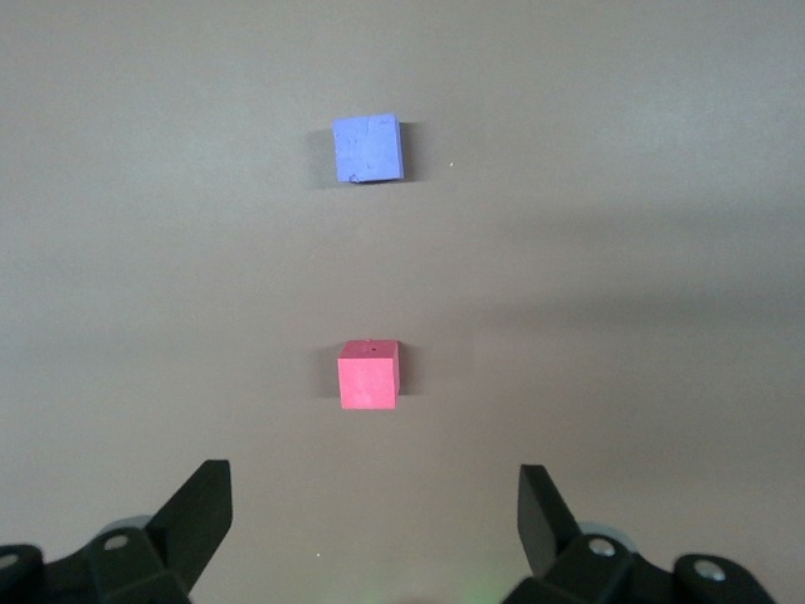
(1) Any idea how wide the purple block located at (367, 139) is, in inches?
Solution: 2.4
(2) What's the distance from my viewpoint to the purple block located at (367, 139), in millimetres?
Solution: 464
